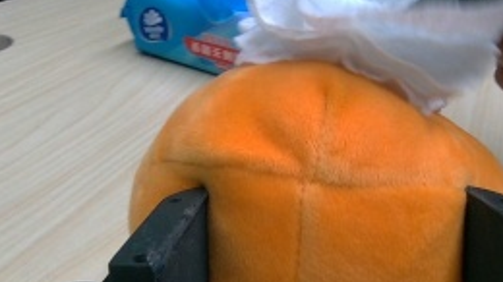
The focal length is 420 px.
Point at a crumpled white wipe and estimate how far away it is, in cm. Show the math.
Location: (362, 22)
Edge pixels: (251, 10), (497, 51)
Span in the image = √((497 − 251)² + (51 − 10)²) = 249 px
Physical span ≈ 6.8 cm
Depth = focal length × physical span / span in the image = 420 × 6.8 / 249 = 11.5 cm
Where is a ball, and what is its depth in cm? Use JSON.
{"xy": [324, 246], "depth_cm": 8.1}
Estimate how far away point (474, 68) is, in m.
0.112
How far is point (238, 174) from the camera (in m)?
0.086
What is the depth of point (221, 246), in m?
0.088
